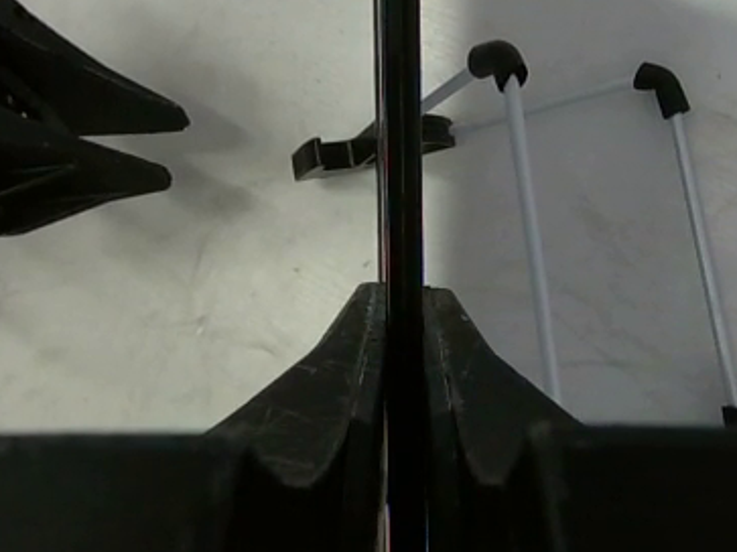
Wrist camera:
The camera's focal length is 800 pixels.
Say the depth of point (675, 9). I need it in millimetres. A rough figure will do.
It's roughly 312 millimeters from the lens.

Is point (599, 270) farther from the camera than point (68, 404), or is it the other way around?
Point (68, 404) is further away.

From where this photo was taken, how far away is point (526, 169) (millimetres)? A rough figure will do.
It's roughly 342 millimeters from the lens.

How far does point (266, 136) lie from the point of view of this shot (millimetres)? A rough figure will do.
Somewhere near 396 millimeters.

